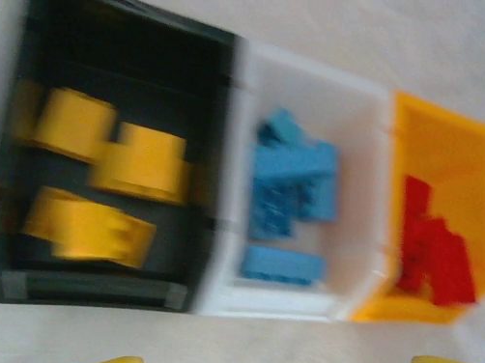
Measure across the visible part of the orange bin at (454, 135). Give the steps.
Physical size ~ 18.0 cm
Edge pixels: (420, 321), (459, 114)
Apparent size = sqrt((459 - 420)**2 + (321 - 114)**2) = 211 px
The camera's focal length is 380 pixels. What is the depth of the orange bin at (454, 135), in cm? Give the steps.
Distance from the camera = focal length * physical size / apparent size = 380 * 18.0 / 211 = 32.4 cm
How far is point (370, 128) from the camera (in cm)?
29.1
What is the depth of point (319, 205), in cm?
30.2
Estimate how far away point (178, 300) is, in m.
0.245
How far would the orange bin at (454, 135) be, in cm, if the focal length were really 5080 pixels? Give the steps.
Distance from the camera = focal length * physical size / apparent size = 5080 * 18.0 / 211 = 433.4 cm
